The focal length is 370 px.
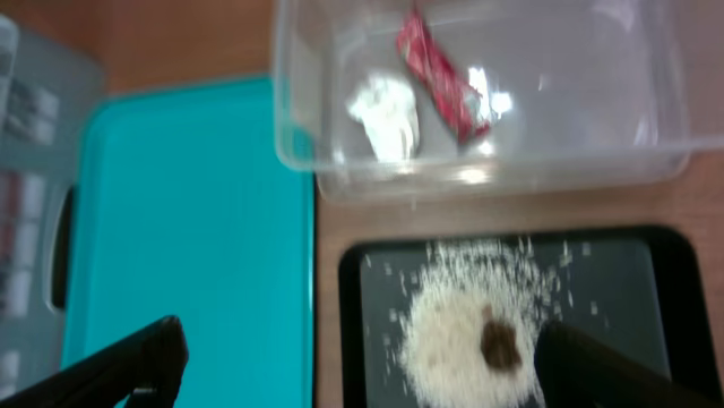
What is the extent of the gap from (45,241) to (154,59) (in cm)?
25.3

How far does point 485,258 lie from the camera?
33.1cm

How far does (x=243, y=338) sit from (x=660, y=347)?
371 millimetres

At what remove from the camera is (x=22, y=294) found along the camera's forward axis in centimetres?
38.9

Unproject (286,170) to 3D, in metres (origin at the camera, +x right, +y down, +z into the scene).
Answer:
(-0.078, -0.034, 0.396)

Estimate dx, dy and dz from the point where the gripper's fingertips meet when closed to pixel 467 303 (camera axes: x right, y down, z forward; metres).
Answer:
(0.098, 0.055, 0.234)

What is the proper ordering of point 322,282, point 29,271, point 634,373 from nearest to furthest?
1. point 634,373
2. point 322,282
3. point 29,271

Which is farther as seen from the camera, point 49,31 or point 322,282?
point 49,31

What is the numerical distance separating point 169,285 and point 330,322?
0.194 metres

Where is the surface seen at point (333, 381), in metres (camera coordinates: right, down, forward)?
(-0.025, 0.172, 0.352)

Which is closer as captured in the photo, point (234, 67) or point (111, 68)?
point (234, 67)

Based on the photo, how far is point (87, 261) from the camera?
438 mm

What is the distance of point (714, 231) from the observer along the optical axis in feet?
0.964

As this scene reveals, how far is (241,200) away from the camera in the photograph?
0.404 m

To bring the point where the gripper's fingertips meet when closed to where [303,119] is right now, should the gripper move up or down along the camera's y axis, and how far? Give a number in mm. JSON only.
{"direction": "up", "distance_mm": 108}

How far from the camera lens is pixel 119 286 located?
42.6 centimetres

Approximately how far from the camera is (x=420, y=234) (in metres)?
0.353

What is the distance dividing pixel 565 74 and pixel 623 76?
4.8 cm

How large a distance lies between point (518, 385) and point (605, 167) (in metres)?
0.202

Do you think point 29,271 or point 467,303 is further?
point 29,271

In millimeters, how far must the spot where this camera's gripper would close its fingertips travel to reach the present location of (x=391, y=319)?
262

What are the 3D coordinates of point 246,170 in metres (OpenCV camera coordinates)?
(-0.125, -0.036, 0.408)

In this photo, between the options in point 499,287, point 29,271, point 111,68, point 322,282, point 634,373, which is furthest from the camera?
point 111,68

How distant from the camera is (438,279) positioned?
13.32 inches

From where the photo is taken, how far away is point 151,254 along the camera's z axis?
422 mm

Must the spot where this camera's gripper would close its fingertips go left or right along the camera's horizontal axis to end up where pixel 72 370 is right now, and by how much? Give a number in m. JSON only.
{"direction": "left", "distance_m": 0.051}
